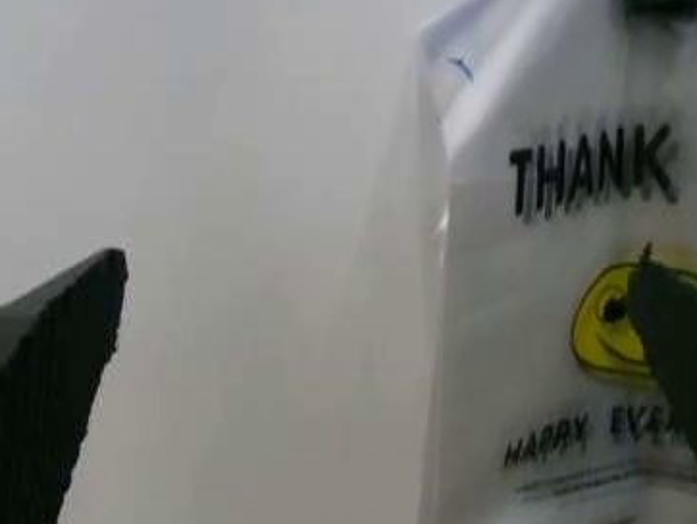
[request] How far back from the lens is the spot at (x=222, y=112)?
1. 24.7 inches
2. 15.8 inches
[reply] 2
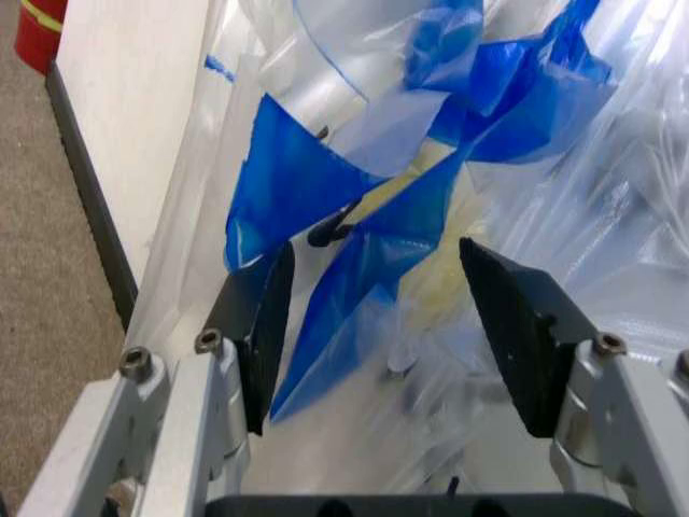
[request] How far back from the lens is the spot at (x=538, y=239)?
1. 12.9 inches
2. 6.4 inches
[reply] 2
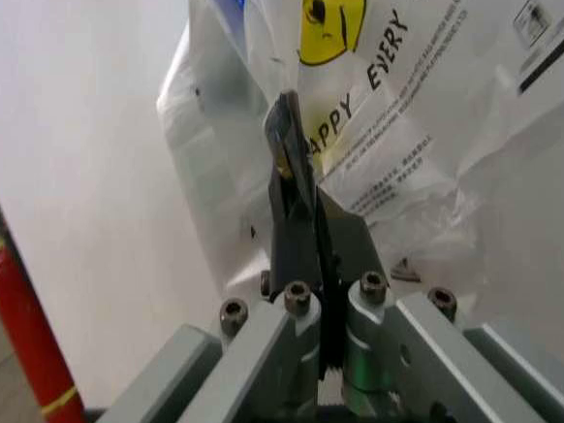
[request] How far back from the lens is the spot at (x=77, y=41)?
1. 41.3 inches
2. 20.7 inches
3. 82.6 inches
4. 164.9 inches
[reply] 2
